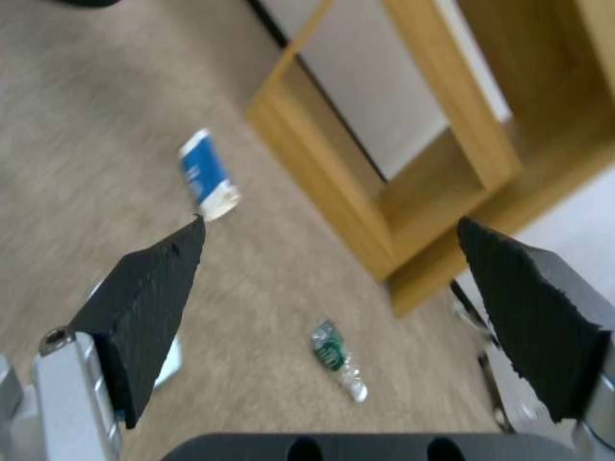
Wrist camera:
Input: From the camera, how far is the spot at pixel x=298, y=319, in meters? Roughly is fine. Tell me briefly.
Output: The spot at pixel x=298, y=319 lies at roughly 0.68 meters from the camera.
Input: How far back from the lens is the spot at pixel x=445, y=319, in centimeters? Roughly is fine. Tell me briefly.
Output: Along the camera's viewing axis, the spot at pixel x=445, y=319 is 155 centimeters out.
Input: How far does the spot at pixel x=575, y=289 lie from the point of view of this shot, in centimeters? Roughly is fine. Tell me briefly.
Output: In camera coordinates, the spot at pixel x=575, y=289 has a depth of 8 centimeters.
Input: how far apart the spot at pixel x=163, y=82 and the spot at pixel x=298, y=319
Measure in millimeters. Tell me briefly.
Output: From the spot at pixel x=163, y=82 to the spot at pixel x=298, y=319 it is 491 millimeters.
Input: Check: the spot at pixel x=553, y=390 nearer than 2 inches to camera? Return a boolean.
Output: false
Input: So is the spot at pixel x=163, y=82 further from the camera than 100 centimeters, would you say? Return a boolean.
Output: false
